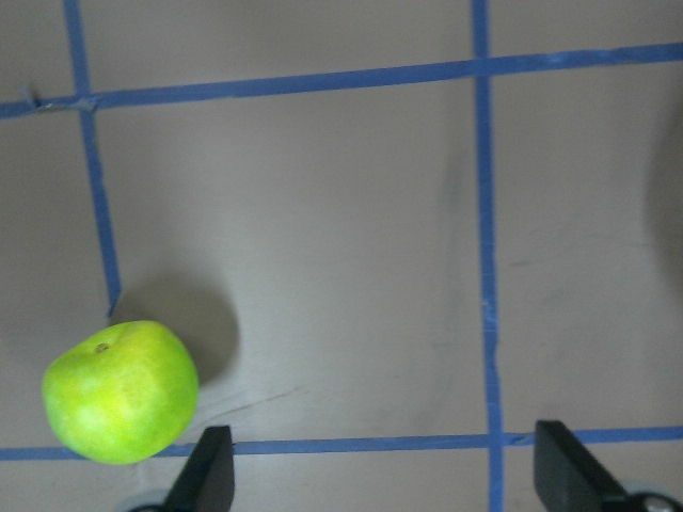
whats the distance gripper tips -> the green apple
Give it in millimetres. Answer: Roughly 169 millimeters.
